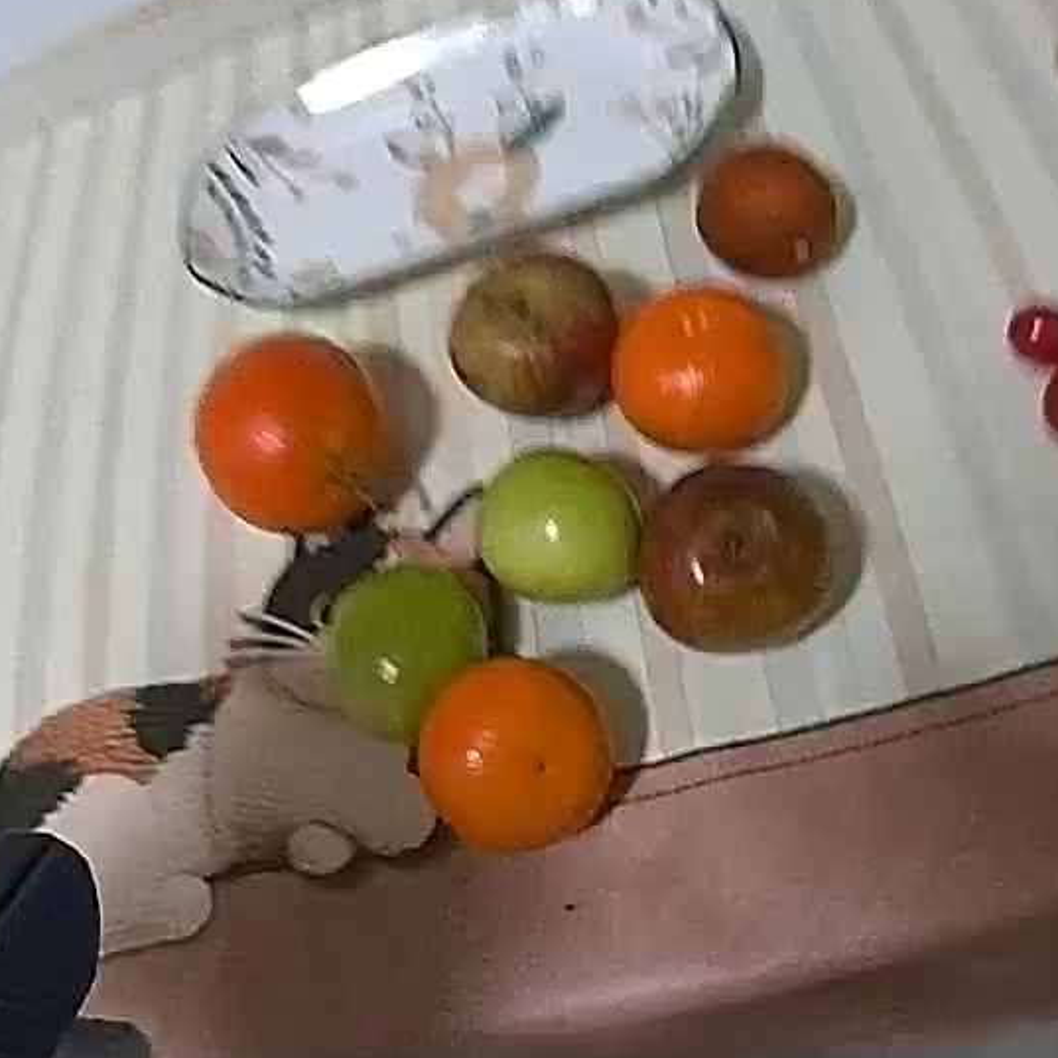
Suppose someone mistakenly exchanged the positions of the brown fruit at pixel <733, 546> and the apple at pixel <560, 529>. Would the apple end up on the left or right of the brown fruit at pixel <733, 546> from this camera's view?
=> right
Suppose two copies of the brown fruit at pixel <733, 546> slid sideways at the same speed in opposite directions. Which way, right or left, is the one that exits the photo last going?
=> left
